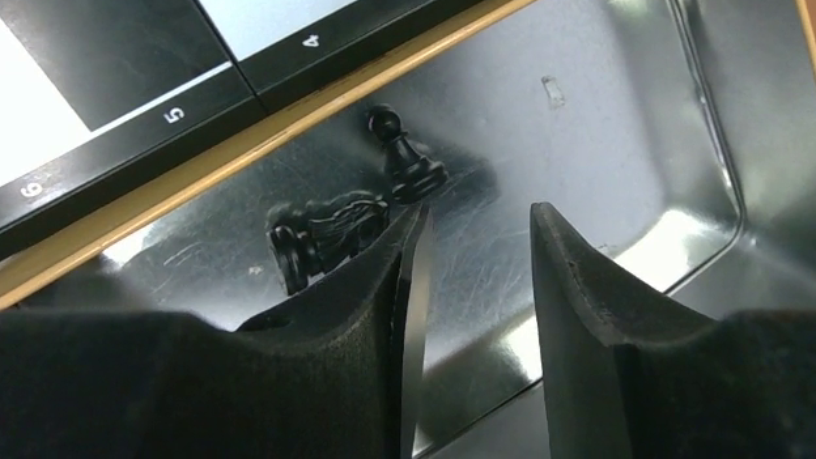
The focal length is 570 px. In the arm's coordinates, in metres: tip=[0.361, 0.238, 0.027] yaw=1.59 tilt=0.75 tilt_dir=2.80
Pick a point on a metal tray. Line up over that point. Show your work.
Metal tray: pixel (628, 106)
Where the gripper would land: (466, 198)
Gap right in the picture ≈ 0.051 m
Gap up in the picture ≈ 0.025 m
Picture right, in the arm's axes = (cos(yaw), sin(yaw)) = (cos(1.59), sin(1.59)) = (-0.019, 1.000)
Picture up, in the arm's axes = (-sin(yaw), cos(yaw)) = (-1.000, -0.019)
Move = gap right × picture right + gap up × picture up = 0.051 × (-0.019, 1.000) + 0.025 × (-1.000, -0.019) = (-0.026, 0.051) m
Goal = tip + move = (0.361, 0.238) + (-0.026, 0.051) = (0.335, 0.289) m
Distance to move = √((-0.026)² + 0.051²) = 0.057 m
Already lined up (within 0.02 m)? 0.057 ≥ 0.02, so no
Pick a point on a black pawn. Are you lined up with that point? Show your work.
Black pawn: pixel (420, 174)
Where the gripper would land: (466, 198)
Gap right in the picture ≈ -0.014 m
Gap up in the picture ≈ 0.009 m
Picture right, in the arm's axes = (cos(yaw), sin(yaw)) = (cos(1.59), sin(1.59)) = (-0.019, 1.000)
Picture up, in the arm's axes = (-sin(yaw), cos(yaw)) = (-1.000, -0.019)
Move = gap right × picture right + gap up × picture up = -0.014 × (-0.019, 1.000) + 0.009 × (-1.000, -0.019) = (-0.009, -0.014) m
Goal = tip + move = (0.361, 0.238) + (-0.009, -0.014) = (0.352, 0.224) m
Distance to move = √((-0.009)² + (-0.014)²) = 0.017 m
Lined up (within 0.02 m)? 0.017 < 0.02, so yes
